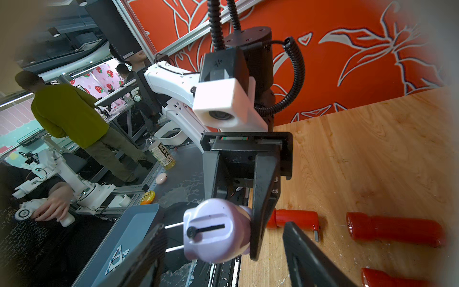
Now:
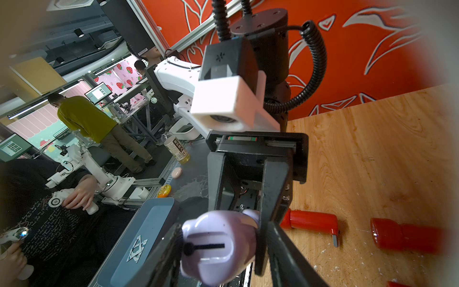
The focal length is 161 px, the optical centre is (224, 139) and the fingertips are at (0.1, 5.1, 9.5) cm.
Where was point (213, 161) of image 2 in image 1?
[208, 159]
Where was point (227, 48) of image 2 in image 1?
[224, 56]
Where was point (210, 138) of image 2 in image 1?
[204, 139]
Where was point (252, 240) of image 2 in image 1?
[247, 225]
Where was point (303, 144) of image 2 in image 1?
[288, 141]
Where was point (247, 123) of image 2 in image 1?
[241, 119]
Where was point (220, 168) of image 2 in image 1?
[215, 165]
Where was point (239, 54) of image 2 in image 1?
[234, 61]
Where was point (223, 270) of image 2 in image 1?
[224, 246]
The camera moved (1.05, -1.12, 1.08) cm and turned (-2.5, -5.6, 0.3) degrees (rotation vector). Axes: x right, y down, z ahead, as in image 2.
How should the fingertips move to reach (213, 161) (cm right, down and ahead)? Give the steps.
Match in image 1: (208, 159)
Lens distortion: small
Without the rotation = (208, 159) rotated by (2.5, 5.6, -0.3) degrees = (224, 152)
Parallax in x = 224 - 213 = 11 px
Pixels from centre = 224 - 224 = 0 px
Depth = (focal length × move right - pixels from centre × move ahead) / parallax = (161 × 1.05 - 0 × 1.08) / 11 = (169.05 - 0) / 11 = 169.05 / 11 = 15.4 cm
Right of the camera ≈ -1.1 cm
Down from the camera ≈ 1.9 cm
Offset = (right, down, depth) - fingertips = (-1.1, 1.9, 15.4) - (0.1, 5.1, 9.5) = (-1.2, -3.2, 5.9) cm
Between the fingers? no
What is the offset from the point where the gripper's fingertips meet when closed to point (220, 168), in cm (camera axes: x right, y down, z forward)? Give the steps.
Match in image 1: (215, 165)
Lens distortion: small
Without the rotation = (215, 165) rotated by (2.5, 5.6, -0.3) degrees = (231, 158)
Parallax in x = 231 - 220 = 11 px
Pixels from centre = 231 - 224 = 7 px
Depth = (focal length × move right - pixels from centre × move ahead) / parallax = (161 × 1.05 - 7 × 1.08) / 11 = (169.05 - 7.56) / 11 = 161.49 / 11 = 14.7 cm
Right of the camera ≈ -0.3 cm
Down from the camera ≈ 2.4 cm
Offset = (right, down, depth) - fingertips = (-0.3, 2.4, 14.7) - (0.1, 5.1, 9.5) = (-0.4, -2.7, 5.2) cm
Between the fingers? no
